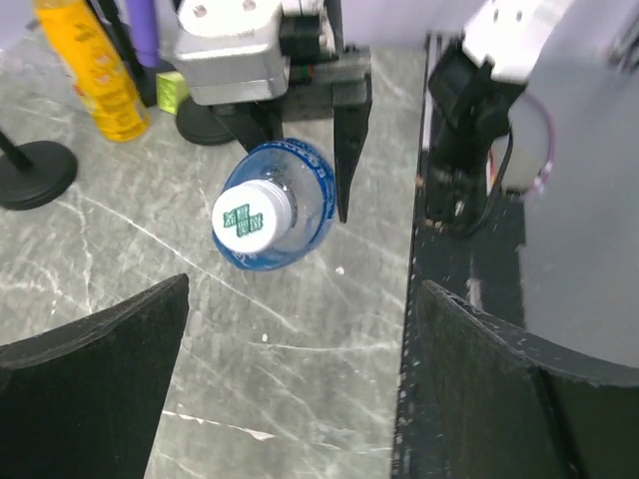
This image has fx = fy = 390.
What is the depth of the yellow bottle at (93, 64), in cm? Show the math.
Actual size ≈ 6.0 cm
Endpoints: (71, 77), (116, 52)
Size in pixels = √((116 − 71)² + (77 − 52)²) = 51 px
Depth = focal length × actual size ÷ size in pixels = 390 × 6.0 ÷ 51 = 45.9 cm
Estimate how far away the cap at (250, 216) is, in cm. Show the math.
Actual size ≈ 3.5 cm
Endpoints: (217, 237), (287, 195)
Size in pixels = √((287 − 217)² + (237 − 195)²) = 82 px
Depth = focal length × actual size ÷ size in pixels = 390 × 3.5 ÷ 82 = 16.6 cm
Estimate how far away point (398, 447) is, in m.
0.33
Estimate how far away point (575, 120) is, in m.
0.54
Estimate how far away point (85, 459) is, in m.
0.09
